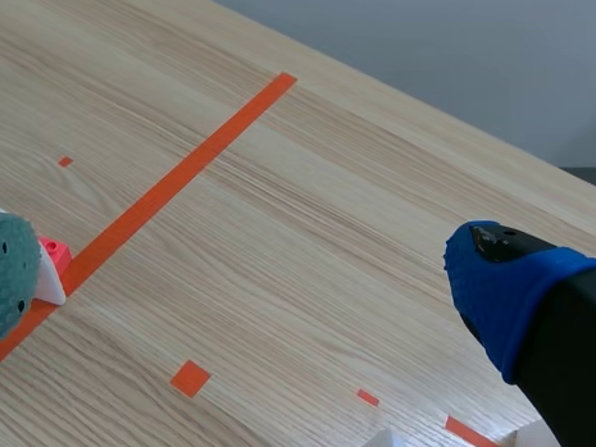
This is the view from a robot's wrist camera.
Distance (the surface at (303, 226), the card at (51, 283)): 0.20 metres
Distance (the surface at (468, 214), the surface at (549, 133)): 1.04 metres
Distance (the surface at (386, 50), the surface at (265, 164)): 0.76 metres
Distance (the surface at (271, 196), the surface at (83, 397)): 0.21 metres
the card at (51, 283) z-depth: 0.32 metres
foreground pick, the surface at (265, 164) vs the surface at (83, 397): the surface at (83, 397)
